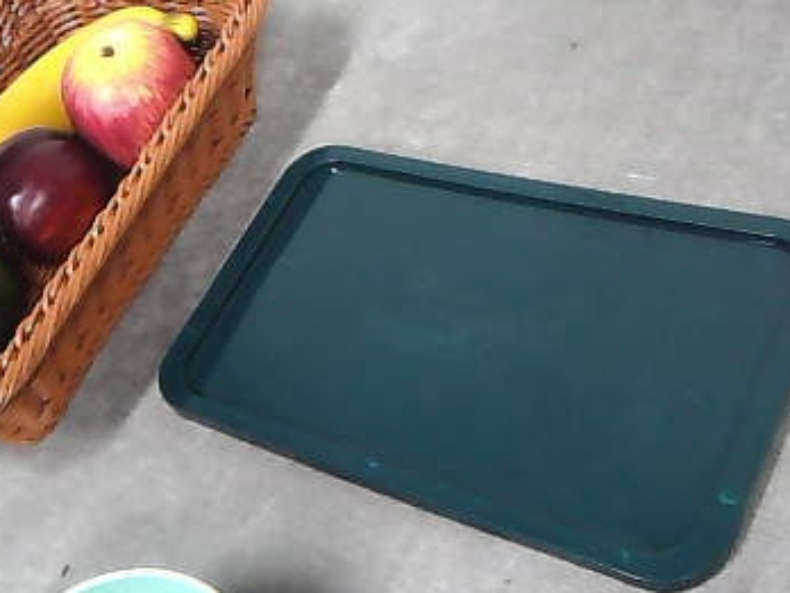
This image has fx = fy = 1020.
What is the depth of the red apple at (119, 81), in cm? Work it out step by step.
Real size ≈ 6.9 cm
Opposite edges: (81, 138), (159, 23)
Apparent size = √((159 - 81)² + (138 - 23)²) = 139 px
Distance from the camera = focal length × real size / apparent size = 1020 × 6.9 / 139 = 50.6 cm
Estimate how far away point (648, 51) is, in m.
0.491
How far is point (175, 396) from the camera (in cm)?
47.6
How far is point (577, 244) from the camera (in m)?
0.443
